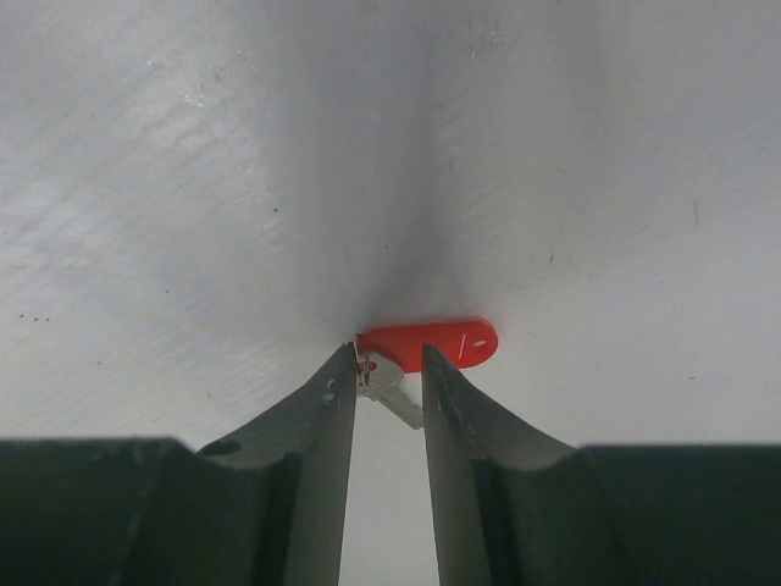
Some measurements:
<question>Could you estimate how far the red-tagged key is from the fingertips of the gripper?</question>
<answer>about 29 millimetres</answer>
